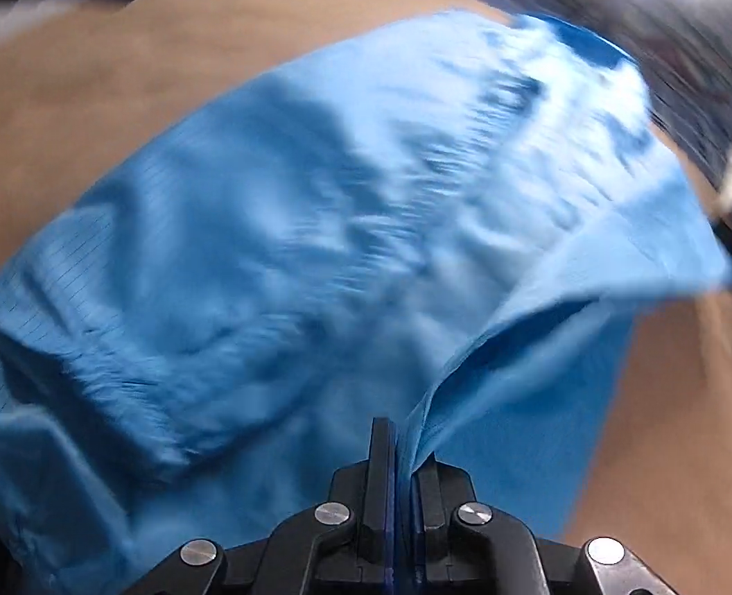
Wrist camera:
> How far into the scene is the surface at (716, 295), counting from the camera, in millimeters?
355mm
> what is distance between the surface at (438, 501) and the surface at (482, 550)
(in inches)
0.6in
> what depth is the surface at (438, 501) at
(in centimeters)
7.8cm
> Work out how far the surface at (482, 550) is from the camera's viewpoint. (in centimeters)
6.4cm
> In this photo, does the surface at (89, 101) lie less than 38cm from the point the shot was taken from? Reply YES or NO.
YES
